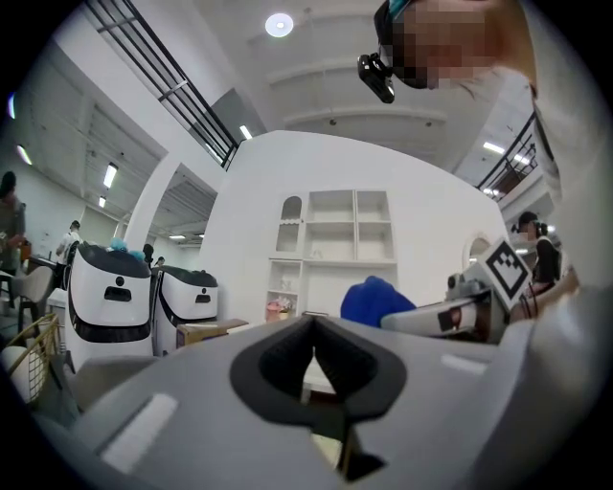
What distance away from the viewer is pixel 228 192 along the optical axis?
6.313ft

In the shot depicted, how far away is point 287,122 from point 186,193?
3.95 metres

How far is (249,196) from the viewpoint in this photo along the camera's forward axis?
69.71 inches

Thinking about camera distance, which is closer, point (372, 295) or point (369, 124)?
point (372, 295)

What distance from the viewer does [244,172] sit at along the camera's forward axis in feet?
6.48

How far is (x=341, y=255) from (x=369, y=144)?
5.221 feet

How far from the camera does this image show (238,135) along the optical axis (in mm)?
3393

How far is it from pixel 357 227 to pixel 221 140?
288.0 centimetres

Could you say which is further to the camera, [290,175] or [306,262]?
[290,175]

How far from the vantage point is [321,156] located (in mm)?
1712

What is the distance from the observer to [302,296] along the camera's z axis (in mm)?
1080

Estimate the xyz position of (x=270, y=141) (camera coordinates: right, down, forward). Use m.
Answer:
(-0.685, -1.788, 2.114)

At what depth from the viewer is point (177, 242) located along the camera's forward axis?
4.56 metres

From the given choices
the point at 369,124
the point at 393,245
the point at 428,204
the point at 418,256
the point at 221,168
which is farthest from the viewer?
the point at 369,124

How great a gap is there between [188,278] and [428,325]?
4.721 feet

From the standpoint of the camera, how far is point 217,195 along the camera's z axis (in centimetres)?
198.6

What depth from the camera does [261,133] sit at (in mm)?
3389

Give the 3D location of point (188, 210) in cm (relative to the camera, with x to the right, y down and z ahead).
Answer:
(-295.3, -84.9, 282.4)

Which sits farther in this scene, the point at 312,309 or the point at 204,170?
the point at 204,170

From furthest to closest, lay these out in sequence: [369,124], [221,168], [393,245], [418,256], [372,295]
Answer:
[369,124] > [221,168] > [418,256] > [393,245] > [372,295]

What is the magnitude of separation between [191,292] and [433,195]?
2.53m

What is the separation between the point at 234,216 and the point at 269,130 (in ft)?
10.52

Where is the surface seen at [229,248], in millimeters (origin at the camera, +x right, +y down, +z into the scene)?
(-975, 39, 1600)
